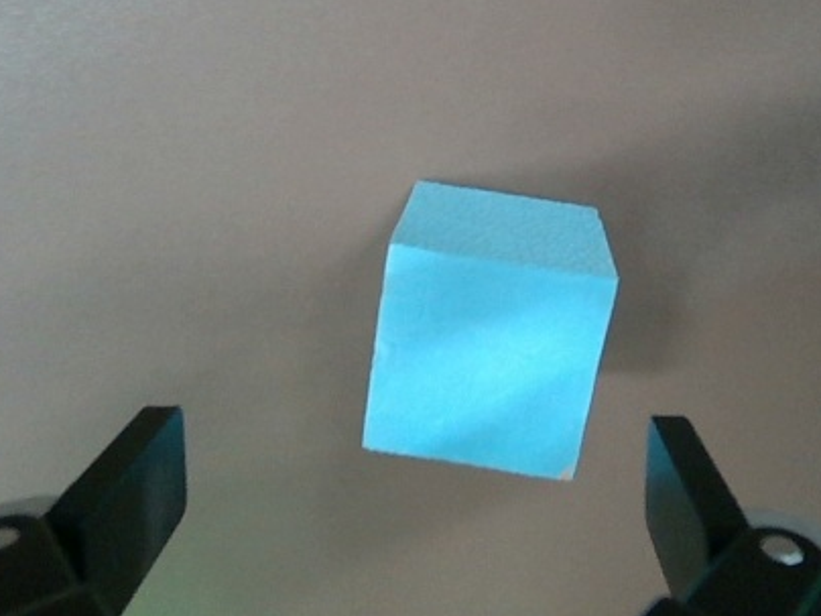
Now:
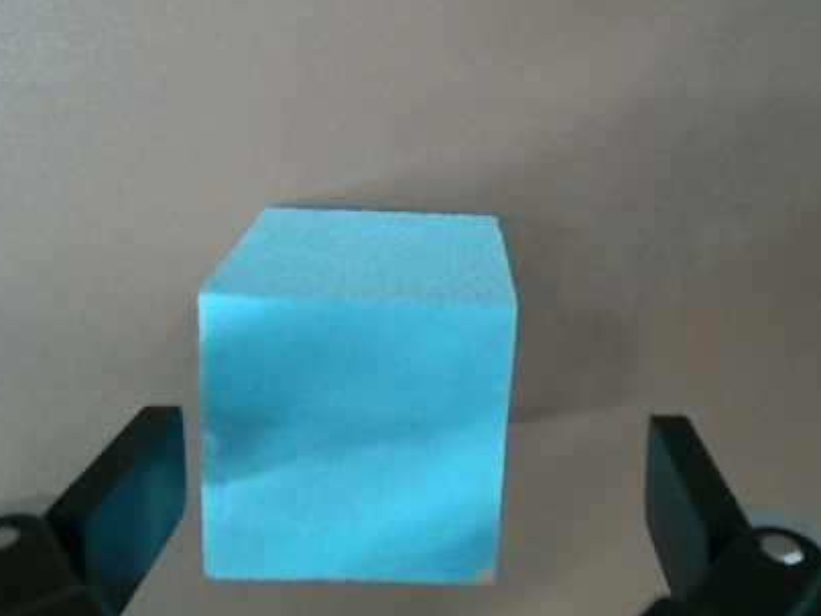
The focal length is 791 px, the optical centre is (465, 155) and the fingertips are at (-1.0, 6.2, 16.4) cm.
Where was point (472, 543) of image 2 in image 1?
[560, 451]
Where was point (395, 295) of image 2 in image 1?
[528, 262]
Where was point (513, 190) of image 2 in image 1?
[615, 186]
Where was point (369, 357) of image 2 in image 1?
[503, 304]
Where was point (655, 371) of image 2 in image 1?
[716, 347]
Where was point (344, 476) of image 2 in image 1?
[473, 388]
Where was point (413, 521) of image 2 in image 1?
[519, 428]
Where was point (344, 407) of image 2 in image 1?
[480, 338]
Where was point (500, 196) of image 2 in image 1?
[604, 190]
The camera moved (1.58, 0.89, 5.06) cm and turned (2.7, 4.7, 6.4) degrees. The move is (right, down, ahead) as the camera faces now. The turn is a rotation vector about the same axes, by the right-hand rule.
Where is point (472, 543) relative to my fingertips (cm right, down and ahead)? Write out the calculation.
In image 1: (560, 451)
Lens distortion: small
Without the rotation = (560, 451) rotated by (-2.7, -4.7, -6.4) degrees = (531, 483)
Disparity in y = 483 - 543 = -60 px
Pixels from centre = 483 - 155 = 328 px
Depth = (focal length × move down - pixels from centre × move ahead) / disparity = (791 × 0.89 - 328 × 5.06) / (-60) = (703.99 - 1659.68) / (-60) = -955.69 / (-60) = 15.9 cm
Right of the camera = (x - centre x) × depth / focal length = (472 - 465) × 15.9 / 791 = 0.1 cm
Down from the camera = (y - centre y) × depth / focal length = (543 - 155) × 15.9 / 791 = 7.8 cm
Offset = (right, down, depth) - fingertips = (0.1, 7.8, 15.9) - (-1.0, 6.2, 16.4) = (1.1, 1.6, -0.5) cm
Between the fingers? maybe
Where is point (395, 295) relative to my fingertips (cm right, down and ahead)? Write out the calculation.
In image 1: (528, 262)
Lens distortion: small
Without the rotation = (528, 262) rotated by (-2.7, -4.7, -6.4) degrees = (477, 296)
Disparity in x = 477 - 395 = 82 px
Pixels from centre = 477 - 465 = 12 px
Depth = (focal length × move right - pixels from centre × move ahead) / disparity = (791 × 1.58 - 12 × 5.06) / 82 = (1249.78 - 60.72) / 82 = 1189.06 / 82 = 14.5 cm
Right of the camera = (x - centre x) × depth / focal length = (395 - 465) × 14.5 / 791 = -1.3 cm
Down from the camera = (y - centre y) × depth / focal length = (295 - 155) × 14.5 / 791 = 2.6 cm
Offset = (right, down, depth) - fingertips = (-1.3, 2.6, 14.5) - (-1.0, 6.2, 16.4) = (-0.3, -3.6, -1.9) cm
Between the fingers? no
